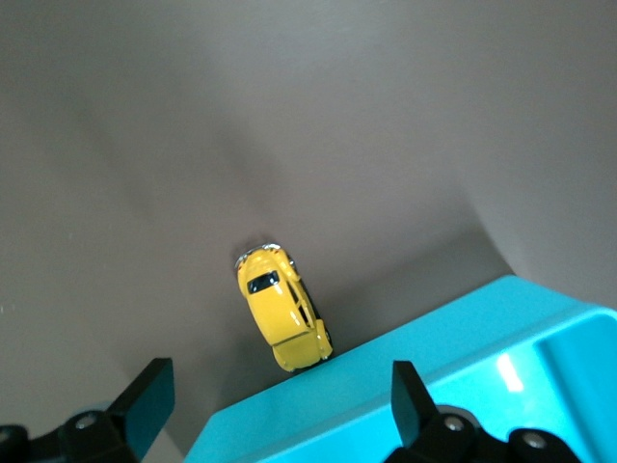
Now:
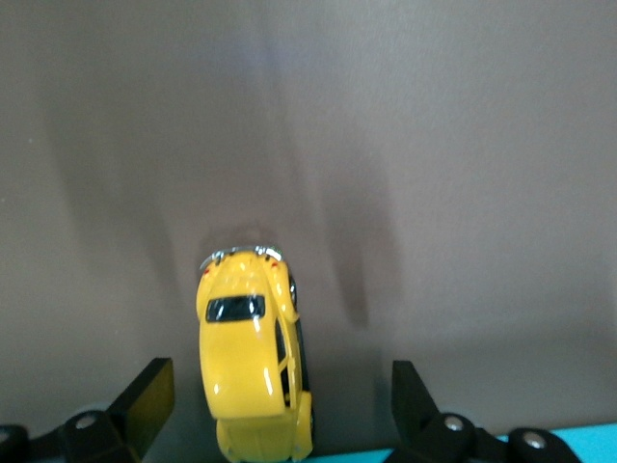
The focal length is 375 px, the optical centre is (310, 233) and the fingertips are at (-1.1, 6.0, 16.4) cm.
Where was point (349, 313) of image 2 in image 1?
[328, 266]
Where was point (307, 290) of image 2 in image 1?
[300, 260]
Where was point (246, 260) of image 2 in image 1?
[260, 254]
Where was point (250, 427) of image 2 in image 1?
[292, 345]
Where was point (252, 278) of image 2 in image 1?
[266, 263]
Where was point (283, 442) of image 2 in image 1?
[314, 348]
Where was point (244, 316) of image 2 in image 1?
[268, 285]
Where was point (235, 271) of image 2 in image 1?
[255, 262]
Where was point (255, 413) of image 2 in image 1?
[292, 334]
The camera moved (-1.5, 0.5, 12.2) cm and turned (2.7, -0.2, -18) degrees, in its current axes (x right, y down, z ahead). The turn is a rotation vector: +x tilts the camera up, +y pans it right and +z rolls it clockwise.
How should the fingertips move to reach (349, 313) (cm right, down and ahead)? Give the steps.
Match in image 1: (328, 266)
Lens distortion: small
Corrected for the turn = (328, 266) rotated by (-2.7, 0.2, 18) degrees = (315, 288)
Shift in x = 315 − 349 = -34 px
Pixels from centre = 315 − 310 = 5 px
Depth = (focal length × move right − pixels from centre × move ahead) / shift = (375 × (-1.5) − 5 × 12.2) / (-34) = (-562.5 − 61) / (-34) = -623.5 / (-34) = 18.3 cm
Right of the camera = (x − centre x) × depth / focal length = (349 − 310) × 18.3 / 375 = 1.9 cm
Down from the camera = (y − centre y) × depth / focal length = (313 − 233) × 18.3 / 375 = 3.9 cm
Offset = (right, down, depth) − fingertips = (1.9, 3.9, 18.3) − (-1.1, 6.0, 16.4) = (3.0, -2.1, 1.9) cm
Would closing now pinch that exact spot? no
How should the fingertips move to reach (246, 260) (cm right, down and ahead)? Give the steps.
Match in image 1: (260, 254)
Lens distortion: small
Corrected for the turn = (260, 254) rotated by (-2.7, 0.2, 18) degrees = (254, 255)
Shift in x = 254 − 246 = 8 px, too small to triangulate
Estimated depth ≈ 17.4 cm
Right of the camera = (x − centre x) × depth / focal length = (246 − 310) × 17.4 / 375 = -3.0 cm
Down from the camera = (y − centre y) × depth / focal length = (260 − 233) × 17.4 / 375 = 1.3 cm
Offset = (right, down, depth) − fingertips = (-3.0, 1.3, 17.4) − (-1.1, 6.0, 16.4) = (-1.9, -4.7, 1.0) cm
Would closing now pinch that exact spot? no
